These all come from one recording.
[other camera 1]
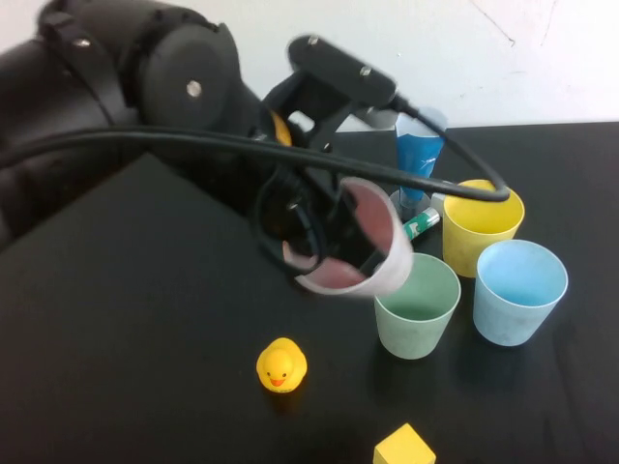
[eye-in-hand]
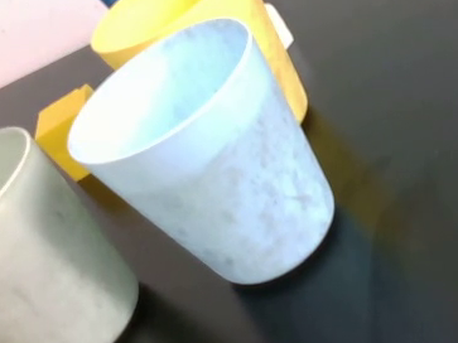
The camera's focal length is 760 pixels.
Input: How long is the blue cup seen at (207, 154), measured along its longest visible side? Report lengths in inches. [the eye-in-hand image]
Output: Roughly 3.9 inches.
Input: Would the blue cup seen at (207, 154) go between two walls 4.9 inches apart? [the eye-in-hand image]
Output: yes
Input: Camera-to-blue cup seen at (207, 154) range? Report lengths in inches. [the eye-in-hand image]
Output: The blue cup seen at (207, 154) sits about 9.2 inches away.
